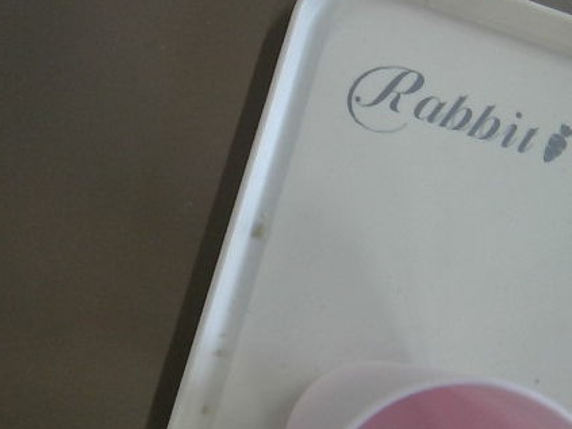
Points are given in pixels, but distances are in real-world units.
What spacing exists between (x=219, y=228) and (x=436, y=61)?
104 millimetres

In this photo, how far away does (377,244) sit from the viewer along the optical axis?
0.230 meters

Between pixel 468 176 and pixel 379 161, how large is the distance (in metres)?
0.034

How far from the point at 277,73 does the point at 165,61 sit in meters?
0.041

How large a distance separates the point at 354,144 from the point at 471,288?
0.067 meters

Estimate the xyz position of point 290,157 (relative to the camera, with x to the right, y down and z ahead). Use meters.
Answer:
(0.001, -0.021, 0.228)

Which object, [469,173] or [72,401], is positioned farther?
[469,173]

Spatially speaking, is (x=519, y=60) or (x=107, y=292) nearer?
(x=107, y=292)

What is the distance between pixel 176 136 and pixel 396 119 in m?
0.082

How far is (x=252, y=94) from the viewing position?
229mm

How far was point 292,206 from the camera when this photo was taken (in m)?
0.226

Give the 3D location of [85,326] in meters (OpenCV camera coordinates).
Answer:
(-0.067, 0.038, 0.211)

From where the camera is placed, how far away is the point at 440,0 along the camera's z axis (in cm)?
24.1

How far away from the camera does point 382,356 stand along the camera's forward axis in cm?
22.6

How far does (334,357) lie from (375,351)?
0.048 ft

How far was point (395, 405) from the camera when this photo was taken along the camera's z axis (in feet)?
0.735

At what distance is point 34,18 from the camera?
21.7 centimetres

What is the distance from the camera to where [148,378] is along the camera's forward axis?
213 mm

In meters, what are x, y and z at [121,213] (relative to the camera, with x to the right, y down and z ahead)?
(-0.057, 0.000, 0.216)

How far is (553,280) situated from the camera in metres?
0.241

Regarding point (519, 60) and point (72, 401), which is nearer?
point (72, 401)
